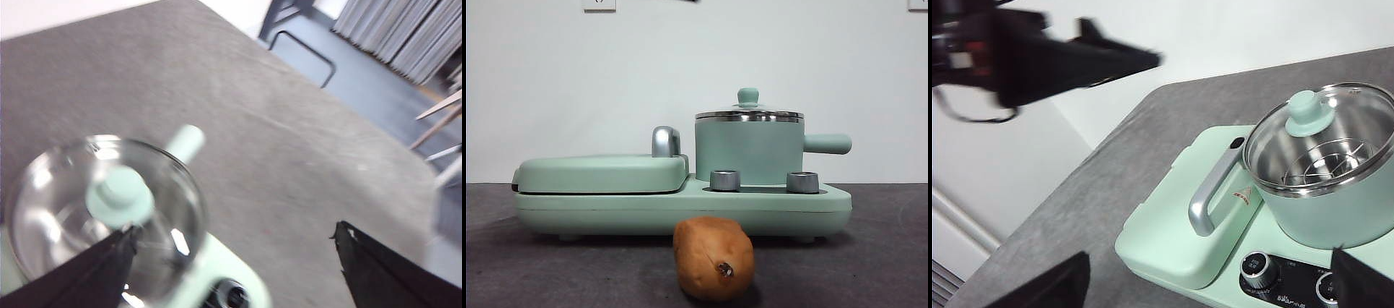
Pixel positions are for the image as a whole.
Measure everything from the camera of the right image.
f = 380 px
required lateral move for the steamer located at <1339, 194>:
right
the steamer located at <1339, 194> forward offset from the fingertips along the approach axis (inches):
8
